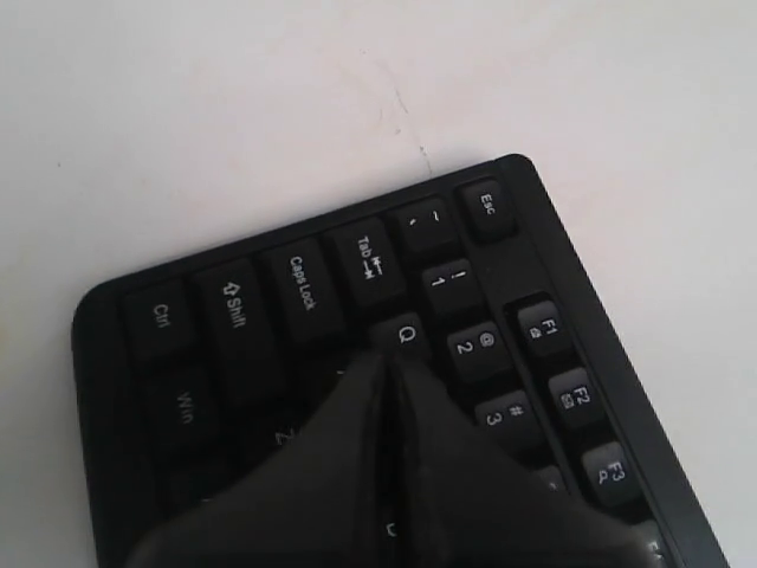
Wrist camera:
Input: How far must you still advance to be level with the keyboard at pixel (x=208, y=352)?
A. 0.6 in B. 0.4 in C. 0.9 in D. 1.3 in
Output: D
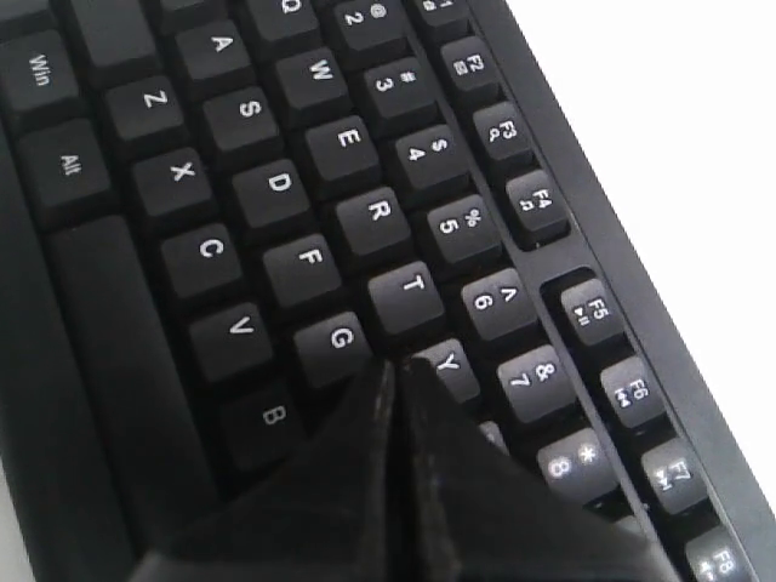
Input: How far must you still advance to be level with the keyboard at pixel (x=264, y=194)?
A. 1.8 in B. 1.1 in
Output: B
